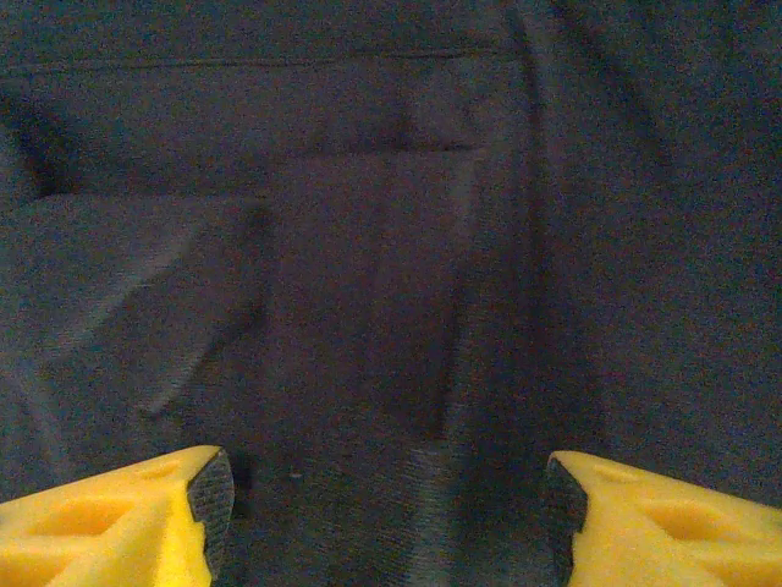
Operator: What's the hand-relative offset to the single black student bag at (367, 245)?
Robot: The fingertips need to go 0.5 cm to the left, 3.5 cm up and 3.2 cm forward.
